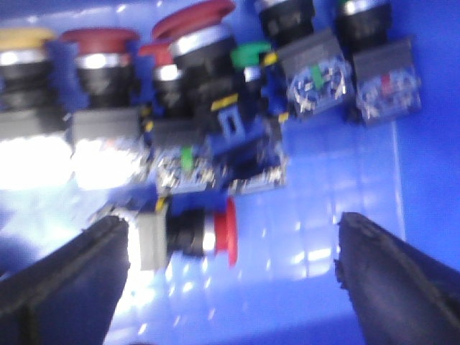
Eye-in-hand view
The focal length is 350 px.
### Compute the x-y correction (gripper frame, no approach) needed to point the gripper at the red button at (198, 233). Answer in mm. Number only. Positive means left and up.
(+16, -30)

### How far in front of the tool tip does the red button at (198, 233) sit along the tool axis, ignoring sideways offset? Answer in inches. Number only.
2.5

